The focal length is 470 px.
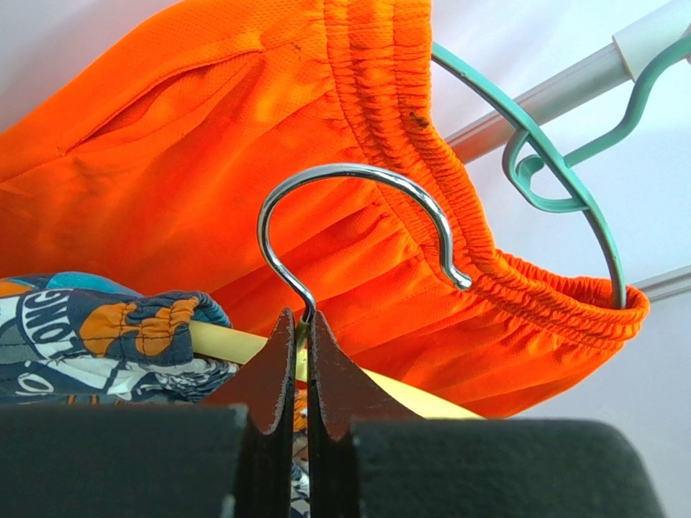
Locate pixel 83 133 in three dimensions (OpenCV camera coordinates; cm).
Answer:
(-14.5, -7.0, 24.7)

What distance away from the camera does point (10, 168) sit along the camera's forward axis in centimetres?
27.4

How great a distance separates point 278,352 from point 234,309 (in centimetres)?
25.3

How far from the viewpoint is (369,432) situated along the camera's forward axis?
33mm

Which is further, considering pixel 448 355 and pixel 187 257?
pixel 448 355

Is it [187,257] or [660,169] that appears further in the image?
[660,169]

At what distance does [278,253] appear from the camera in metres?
0.300

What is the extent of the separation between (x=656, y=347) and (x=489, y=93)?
0.689 metres

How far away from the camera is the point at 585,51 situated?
1.097 ft

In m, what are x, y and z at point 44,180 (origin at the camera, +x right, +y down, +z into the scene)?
(-0.184, -0.048, 0.270)

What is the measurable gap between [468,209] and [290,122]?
105 mm

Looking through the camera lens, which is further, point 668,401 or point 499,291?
point 668,401

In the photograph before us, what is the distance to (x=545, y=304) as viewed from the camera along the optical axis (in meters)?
0.295

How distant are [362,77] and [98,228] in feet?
0.675

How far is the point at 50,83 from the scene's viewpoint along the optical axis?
0.272 meters

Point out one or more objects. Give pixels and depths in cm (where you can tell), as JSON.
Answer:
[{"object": "orange shorts", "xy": [195, 162], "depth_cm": 25.5}, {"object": "teal hanger", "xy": [553, 205]}, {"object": "yellow hanger", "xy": [396, 393]}]

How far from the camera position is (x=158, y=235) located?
0.304m

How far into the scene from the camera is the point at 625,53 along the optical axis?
0.228 m
